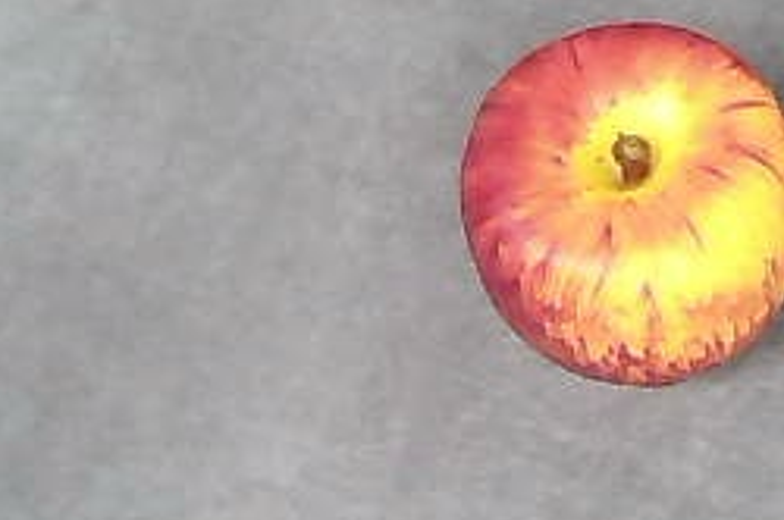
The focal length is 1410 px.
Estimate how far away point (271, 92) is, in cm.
38.7
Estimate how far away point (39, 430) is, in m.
0.385
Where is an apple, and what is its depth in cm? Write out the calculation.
Pixel: (631, 170)
Endpoints: (635, 23), (635, 383)
Apparent span = 383 - 23 = 360 px
Actual span ≈ 7.3 cm
Depth = focal length * actual span / apparent span = 1410 * 7.3 / 360 = 28.6 cm
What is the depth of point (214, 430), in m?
0.366
